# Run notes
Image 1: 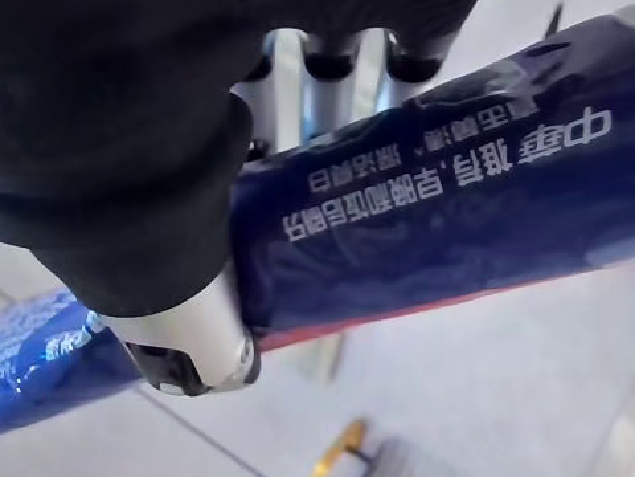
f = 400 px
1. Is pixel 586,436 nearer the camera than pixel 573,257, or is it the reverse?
pixel 573,257
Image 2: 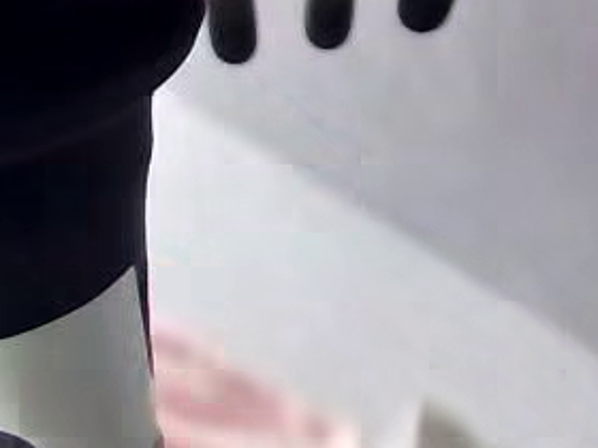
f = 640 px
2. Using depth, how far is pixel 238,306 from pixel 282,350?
88 millimetres
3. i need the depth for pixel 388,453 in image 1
537 millimetres
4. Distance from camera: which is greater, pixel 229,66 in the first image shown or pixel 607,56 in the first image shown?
pixel 607,56 in the first image shown
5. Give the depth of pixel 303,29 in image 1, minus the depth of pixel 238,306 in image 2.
-846 millimetres
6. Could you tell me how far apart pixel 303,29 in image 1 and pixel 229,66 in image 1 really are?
26 millimetres
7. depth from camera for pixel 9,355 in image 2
67 millimetres
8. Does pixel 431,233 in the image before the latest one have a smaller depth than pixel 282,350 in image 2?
yep
